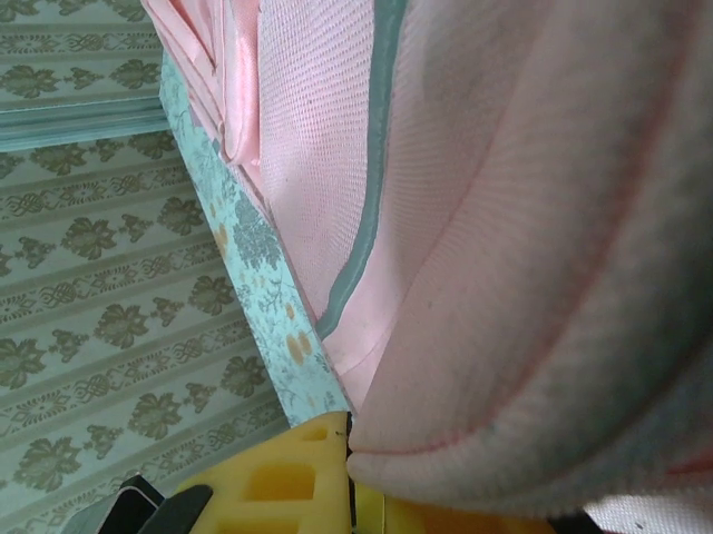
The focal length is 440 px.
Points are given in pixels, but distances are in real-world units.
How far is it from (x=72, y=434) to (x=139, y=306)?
0.623 ft

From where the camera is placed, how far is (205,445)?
0.647 meters

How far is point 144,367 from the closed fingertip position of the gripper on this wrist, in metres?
0.640

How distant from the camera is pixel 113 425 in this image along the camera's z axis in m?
0.601

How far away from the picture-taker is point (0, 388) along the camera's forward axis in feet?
1.825

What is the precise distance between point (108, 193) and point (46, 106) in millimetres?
145

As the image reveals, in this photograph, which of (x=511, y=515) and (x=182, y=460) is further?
(x=182, y=460)

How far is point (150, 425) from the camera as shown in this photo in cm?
62.1

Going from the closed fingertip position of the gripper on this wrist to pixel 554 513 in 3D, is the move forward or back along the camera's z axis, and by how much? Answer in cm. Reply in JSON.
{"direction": "back", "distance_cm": 3.9}

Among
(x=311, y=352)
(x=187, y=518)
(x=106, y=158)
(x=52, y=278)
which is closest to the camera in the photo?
(x=187, y=518)

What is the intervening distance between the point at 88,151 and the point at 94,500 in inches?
20.00

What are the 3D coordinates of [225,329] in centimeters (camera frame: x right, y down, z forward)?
(-21.7, 10.2, 70.3)

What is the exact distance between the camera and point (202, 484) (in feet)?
0.208

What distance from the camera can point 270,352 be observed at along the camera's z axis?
59.7cm

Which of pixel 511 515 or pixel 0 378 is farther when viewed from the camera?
pixel 0 378

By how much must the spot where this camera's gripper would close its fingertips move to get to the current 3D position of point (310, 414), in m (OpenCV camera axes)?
(-0.063, 0.149, 0.450)

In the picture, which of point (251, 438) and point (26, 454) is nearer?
point (26, 454)

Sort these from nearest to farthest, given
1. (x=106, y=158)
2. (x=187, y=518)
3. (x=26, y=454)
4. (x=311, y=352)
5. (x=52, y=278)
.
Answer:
(x=187, y=518) < (x=311, y=352) < (x=26, y=454) < (x=52, y=278) < (x=106, y=158)

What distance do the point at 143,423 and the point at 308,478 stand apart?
65.2 centimetres

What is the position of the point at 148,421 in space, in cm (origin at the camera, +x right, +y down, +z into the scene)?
(-30.4, 22.3, 62.2)

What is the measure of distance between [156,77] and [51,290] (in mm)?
354

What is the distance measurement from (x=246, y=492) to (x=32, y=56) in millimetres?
693

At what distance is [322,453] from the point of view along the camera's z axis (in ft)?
0.237

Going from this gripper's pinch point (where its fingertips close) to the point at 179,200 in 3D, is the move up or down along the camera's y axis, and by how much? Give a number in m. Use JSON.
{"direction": "up", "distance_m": 0.146}

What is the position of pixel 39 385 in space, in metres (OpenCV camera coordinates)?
(-0.429, 0.159, 0.575)

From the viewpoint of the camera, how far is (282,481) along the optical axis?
0.072 m

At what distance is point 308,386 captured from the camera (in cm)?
51.3
